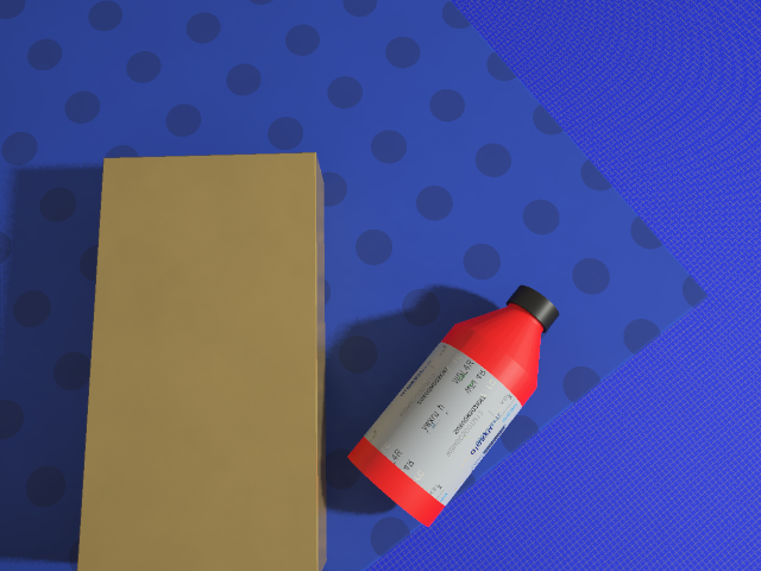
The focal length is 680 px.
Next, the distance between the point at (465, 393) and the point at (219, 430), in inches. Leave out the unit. 5.5
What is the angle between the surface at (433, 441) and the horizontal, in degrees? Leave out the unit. 2
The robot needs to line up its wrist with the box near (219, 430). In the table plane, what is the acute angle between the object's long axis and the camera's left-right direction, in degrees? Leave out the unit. 89
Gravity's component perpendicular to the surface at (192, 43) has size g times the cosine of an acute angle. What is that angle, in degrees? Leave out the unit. 0
